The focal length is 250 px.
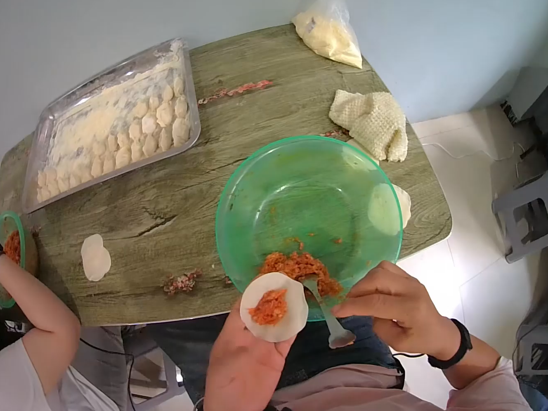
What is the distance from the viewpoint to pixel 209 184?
0.41m

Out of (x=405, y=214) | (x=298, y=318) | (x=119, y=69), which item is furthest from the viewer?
(x=119, y=69)

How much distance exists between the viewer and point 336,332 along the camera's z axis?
0.771ft

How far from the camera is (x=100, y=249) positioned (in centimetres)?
38.3

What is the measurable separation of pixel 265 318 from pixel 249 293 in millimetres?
29

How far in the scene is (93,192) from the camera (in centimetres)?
42.1

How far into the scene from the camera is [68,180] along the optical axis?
0.41 meters

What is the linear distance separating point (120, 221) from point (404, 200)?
0.49m

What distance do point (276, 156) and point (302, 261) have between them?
0.547ft

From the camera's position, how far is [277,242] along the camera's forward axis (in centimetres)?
37.2

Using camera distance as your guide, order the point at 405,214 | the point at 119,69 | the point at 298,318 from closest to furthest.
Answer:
the point at 298,318, the point at 405,214, the point at 119,69

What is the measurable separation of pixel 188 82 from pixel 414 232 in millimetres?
485

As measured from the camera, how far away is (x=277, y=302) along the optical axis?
237 mm

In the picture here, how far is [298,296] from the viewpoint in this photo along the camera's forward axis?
23.8cm

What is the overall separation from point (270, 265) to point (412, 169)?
29.4cm

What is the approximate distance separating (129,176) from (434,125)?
60.93 inches

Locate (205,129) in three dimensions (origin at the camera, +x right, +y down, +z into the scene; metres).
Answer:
(-0.125, -0.142, 0.442)

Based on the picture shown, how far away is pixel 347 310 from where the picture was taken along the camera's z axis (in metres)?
0.21

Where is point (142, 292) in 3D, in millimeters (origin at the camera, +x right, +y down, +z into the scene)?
(-211, 148, 359)

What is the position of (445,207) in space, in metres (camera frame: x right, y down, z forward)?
(0.304, 0.008, 0.374)

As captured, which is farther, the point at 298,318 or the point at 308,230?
the point at 308,230

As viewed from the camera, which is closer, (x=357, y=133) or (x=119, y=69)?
(x=357, y=133)
